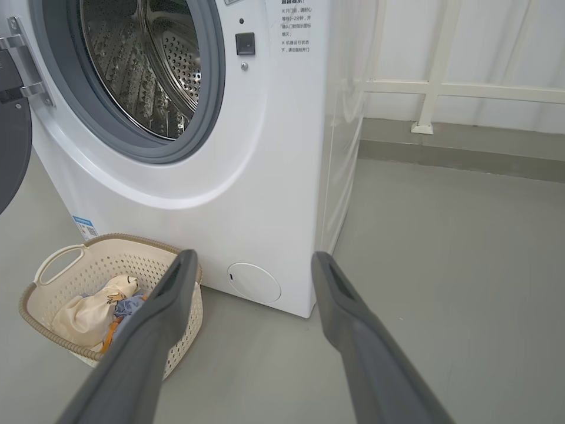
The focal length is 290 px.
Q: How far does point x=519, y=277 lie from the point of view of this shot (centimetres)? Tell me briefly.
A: In camera coordinates, point x=519, y=277 has a depth of 62.2 centimetres.
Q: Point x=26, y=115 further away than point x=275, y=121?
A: Yes.
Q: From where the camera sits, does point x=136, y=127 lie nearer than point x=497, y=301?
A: Yes.
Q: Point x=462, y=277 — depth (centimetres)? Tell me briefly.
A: Point x=462, y=277 lies at roughly 62.7 centimetres from the camera.
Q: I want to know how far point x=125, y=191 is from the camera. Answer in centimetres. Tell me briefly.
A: The estimated depth of point x=125, y=191 from the camera is 50.2 centimetres.
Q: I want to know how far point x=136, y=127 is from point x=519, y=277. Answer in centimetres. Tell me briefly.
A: The distance from point x=136, y=127 to point x=519, y=277 is 79.2 centimetres.
